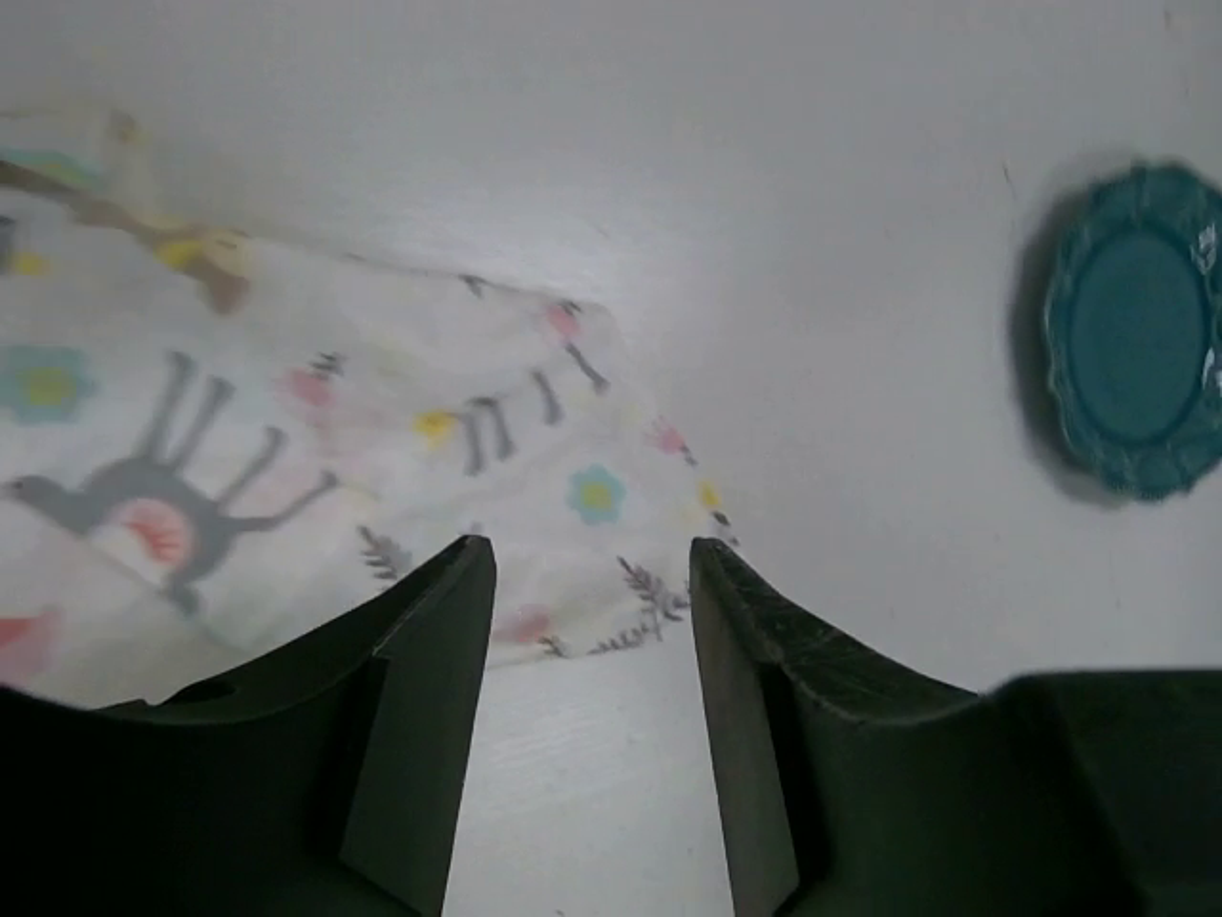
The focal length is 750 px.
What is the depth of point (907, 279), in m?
0.385
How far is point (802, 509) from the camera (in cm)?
36.8
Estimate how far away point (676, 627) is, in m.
0.345
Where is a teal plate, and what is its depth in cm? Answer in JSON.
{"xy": [1135, 295], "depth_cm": 44.9}
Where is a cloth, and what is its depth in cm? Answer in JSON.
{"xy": [252, 428], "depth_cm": 26.6}
